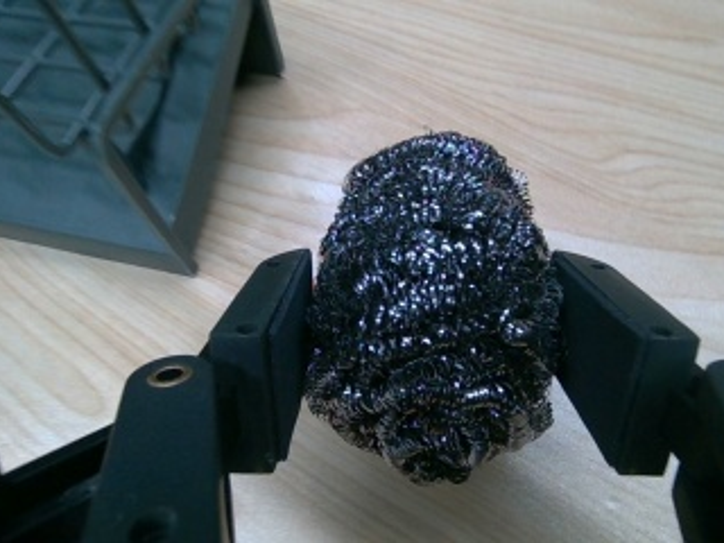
What's the span of the dark steel-wool scouring ball seen at x=433, y=313 along its longest direction?
=> 6.1 cm
Before I do anything, I need to know how wide the dark steel-wool scouring ball seen at x=433, y=313 is.
=> 4.2 cm
